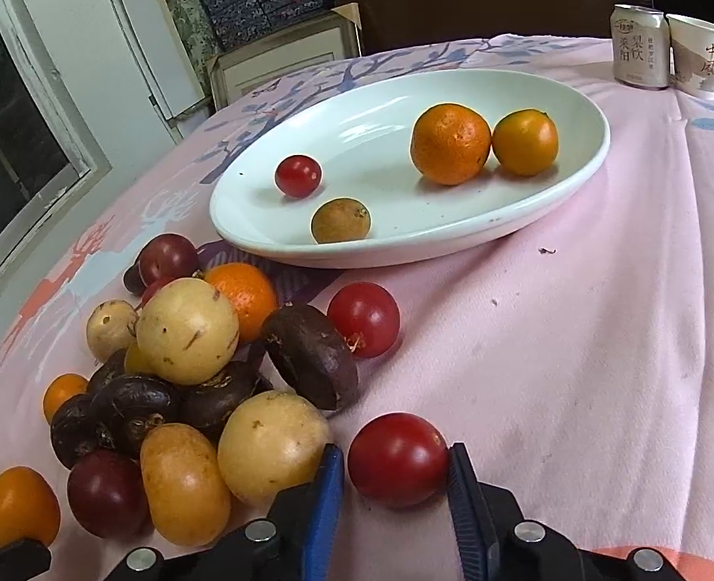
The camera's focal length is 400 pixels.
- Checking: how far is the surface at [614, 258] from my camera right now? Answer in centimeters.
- ~16 centimeters
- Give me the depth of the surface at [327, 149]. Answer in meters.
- ~0.32 meters
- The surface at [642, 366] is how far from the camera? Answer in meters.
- ~0.11 meters
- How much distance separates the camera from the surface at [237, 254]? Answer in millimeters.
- ~261 millimeters
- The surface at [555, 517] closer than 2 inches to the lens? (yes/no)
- no
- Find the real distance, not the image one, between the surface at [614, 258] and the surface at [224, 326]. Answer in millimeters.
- ~168 millimeters
